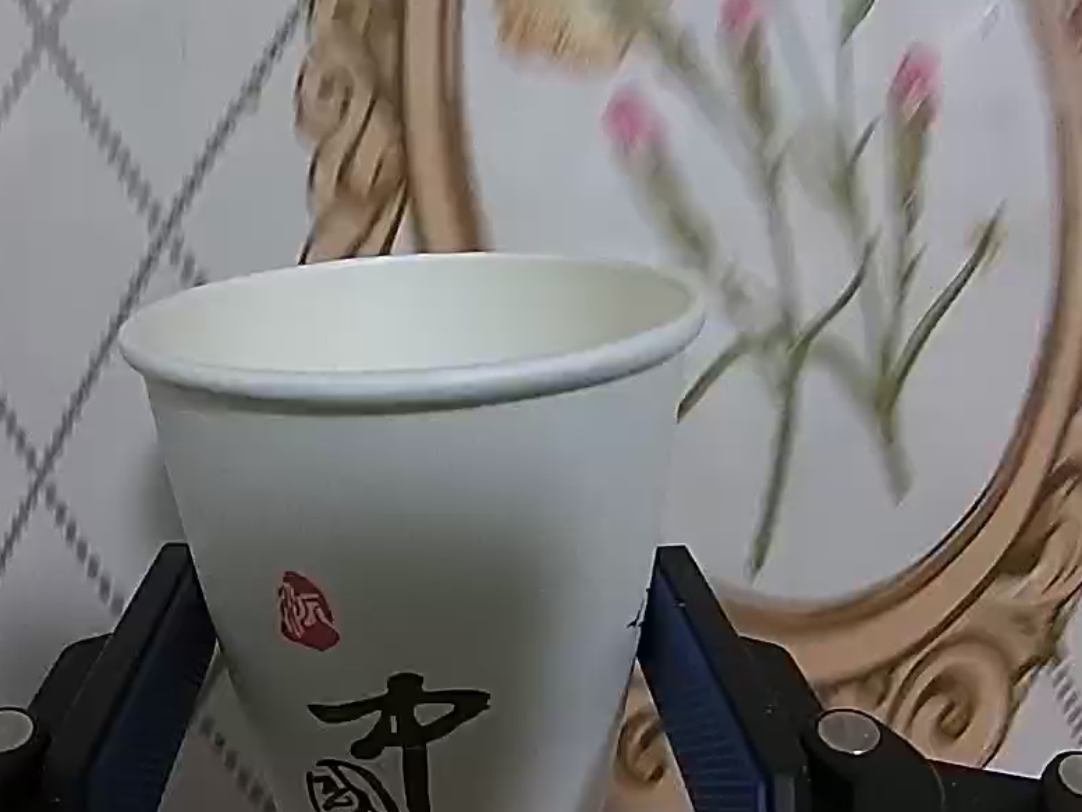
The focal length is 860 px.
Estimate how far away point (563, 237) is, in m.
0.175
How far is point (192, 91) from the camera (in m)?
0.185
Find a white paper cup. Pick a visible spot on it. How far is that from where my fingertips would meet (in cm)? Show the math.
Where the fingertips would meet: pixel (428, 580), depth ≈ 12.9 cm
White paper cup: pixel (417, 461), depth ≈ 7.9 cm
Forward = object depth − fingertip depth = 7.9 − 12.9 = -5.0 cm
Right of the fingertips ≈ -0.1 cm
Down from the fingertips ≈ -2.6 cm
Distance = √(forward² + right² + down²) = √((-5.0)² + (-0.1)² + (-2.6)²) = 5.6 cm
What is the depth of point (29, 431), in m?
0.187
